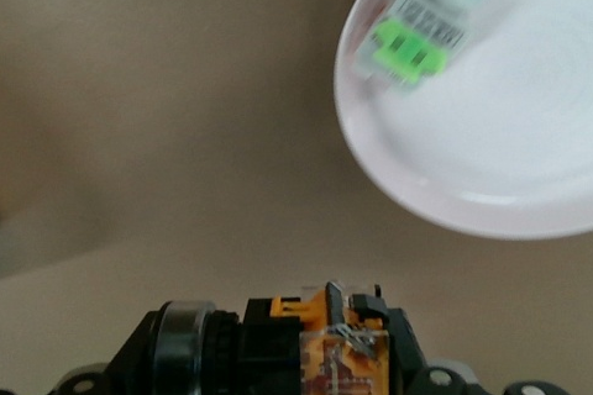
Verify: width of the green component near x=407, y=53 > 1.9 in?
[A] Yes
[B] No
B
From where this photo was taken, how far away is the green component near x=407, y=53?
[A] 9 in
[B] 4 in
A
